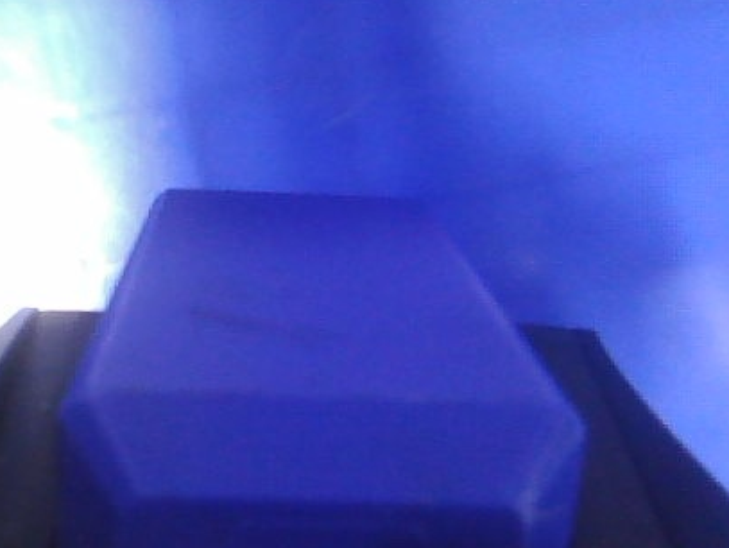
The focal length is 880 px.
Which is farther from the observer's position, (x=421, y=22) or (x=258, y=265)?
(x=421, y=22)

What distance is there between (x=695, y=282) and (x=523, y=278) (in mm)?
39

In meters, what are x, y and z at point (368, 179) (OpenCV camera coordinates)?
(0.001, -0.021, 0.196)

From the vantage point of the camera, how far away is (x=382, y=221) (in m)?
0.125

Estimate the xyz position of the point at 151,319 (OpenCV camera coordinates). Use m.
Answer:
(-0.020, 0.004, 0.083)

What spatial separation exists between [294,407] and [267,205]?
0.058 m

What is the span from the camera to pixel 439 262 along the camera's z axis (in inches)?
4.21

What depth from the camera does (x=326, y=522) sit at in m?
0.067

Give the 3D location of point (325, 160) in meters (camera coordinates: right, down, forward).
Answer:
(-0.009, -0.025, 0.194)

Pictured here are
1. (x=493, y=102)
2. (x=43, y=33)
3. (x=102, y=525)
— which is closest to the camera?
(x=102, y=525)

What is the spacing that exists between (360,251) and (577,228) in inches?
4.28

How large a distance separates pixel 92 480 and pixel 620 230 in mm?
162

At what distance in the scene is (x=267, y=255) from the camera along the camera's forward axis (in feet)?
0.333

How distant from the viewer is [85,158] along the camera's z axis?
0.183 m

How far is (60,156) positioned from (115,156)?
0.012 metres

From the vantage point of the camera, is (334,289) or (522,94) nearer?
(334,289)

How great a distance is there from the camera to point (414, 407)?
7.5 cm

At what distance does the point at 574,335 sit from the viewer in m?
0.111

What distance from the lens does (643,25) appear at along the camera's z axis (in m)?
0.207

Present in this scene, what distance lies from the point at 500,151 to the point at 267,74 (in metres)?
0.055

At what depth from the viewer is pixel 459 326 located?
8.8 centimetres

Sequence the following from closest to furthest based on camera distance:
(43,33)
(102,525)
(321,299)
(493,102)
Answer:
(102,525) < (321,299) < (43,33) < (493,102)

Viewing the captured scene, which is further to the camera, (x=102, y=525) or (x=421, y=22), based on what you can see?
(x=421, y=22)
